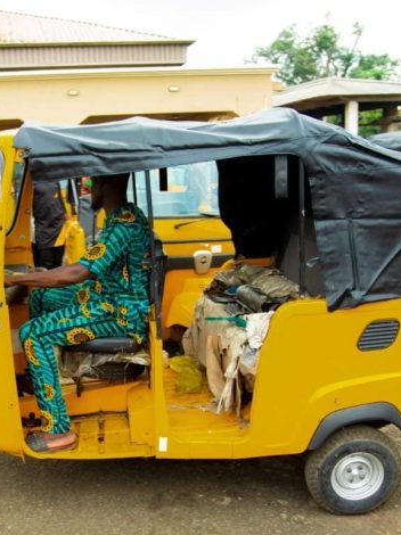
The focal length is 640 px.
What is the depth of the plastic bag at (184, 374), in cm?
437.9
